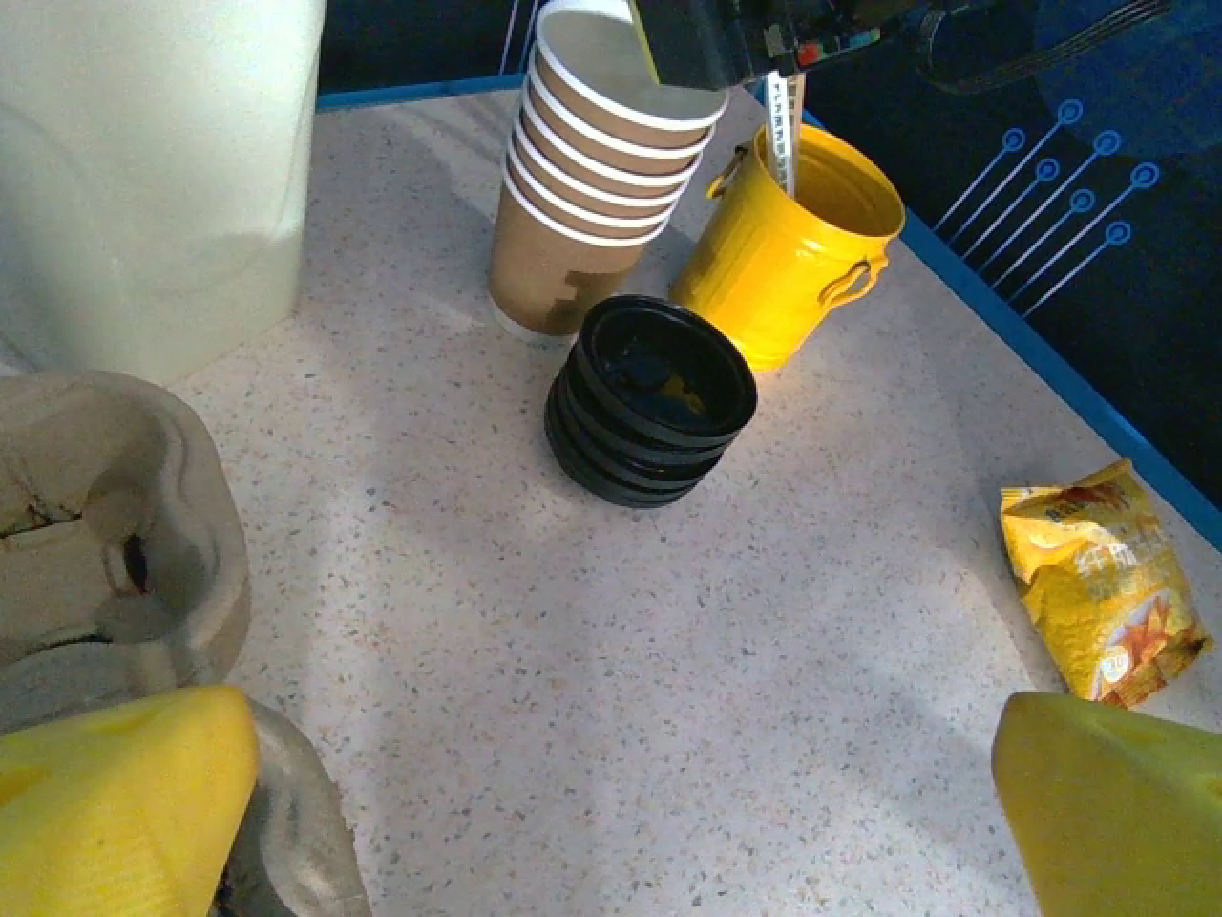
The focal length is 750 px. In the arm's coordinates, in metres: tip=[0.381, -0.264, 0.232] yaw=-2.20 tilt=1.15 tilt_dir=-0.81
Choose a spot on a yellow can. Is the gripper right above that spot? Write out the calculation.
Yellow can: pixel (778, 258)
Where the gripper would land: (401, 904)
Error right in the image ~ 0.136 m
Error up in the image ~ 0.297 m
Image right, in the arm's axes = (cos(yaw), sin(yaw)) = (cos(-2.20), sin(-2.20)) = (-0.589, -0.808)
Image up, in the arm's axes = (-sin(yaw), cos(yaw)) = (0.808, -0.589)
Move = error right * image right + error up * image up = 0.136 * (-0.589, -0.808) + 0.297 * (0.808, -0.589) = (0.160, -0.285) m
New position = tip + move = (0.381, -0.264) + (0.160, -0.285) = (0.541, -0.549) m
Distance to move = sqrt(0.160**2 + (-0.285)**2) = 0.327 m
Lined up (within 0.02 m)? 0.327 >= 0.02, so no
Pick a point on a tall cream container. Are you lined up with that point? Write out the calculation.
Tall cream container: pixel (159, 115)
Where the gripper would land: (401, 904)
Error right in the image ~ -0.127 m
Error up in the image ~ 0.193 m
Image right, in the arm's axes = (cos(yaw), sin(yaw)) = (cos(-2.20), sin(-2.20)) = (-0.589, -0.808)
Image up, in the arm's axes = (-sin(yaw), cos(yaw)) = (0.808, -0.589)
Move = error right * image right + error up * image up = -0.127 * (-0.589, -0.808) + 0.193 * (0.808, -0.589) = (0.231, -0.011) m
New position = tip + move = (0.381, -0.264) + (0.231, -0.011) = (0.612, -0.275) m
Distance to move = sqrt(0.231**2 + (-0.011)**2) = 0.231 m
Lined up (within 0.02 m)? 0.231 >= 0.02, so no
